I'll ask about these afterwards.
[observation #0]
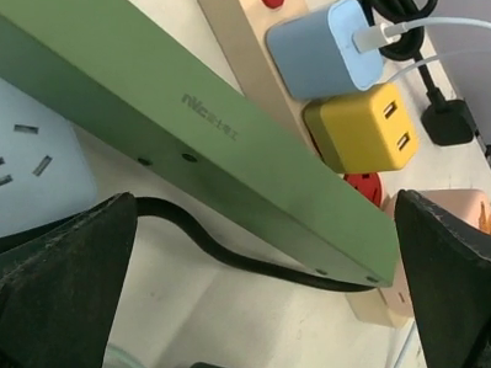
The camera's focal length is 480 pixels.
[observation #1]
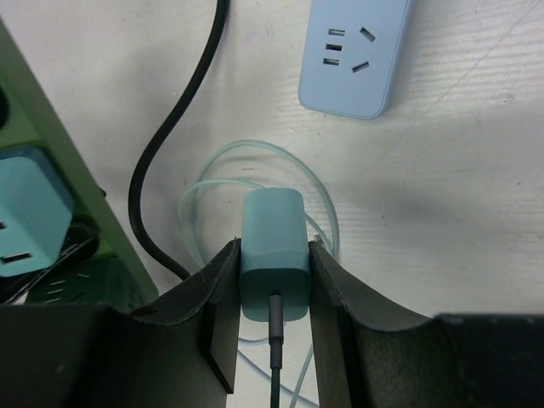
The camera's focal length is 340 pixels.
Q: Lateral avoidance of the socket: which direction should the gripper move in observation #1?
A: Left.
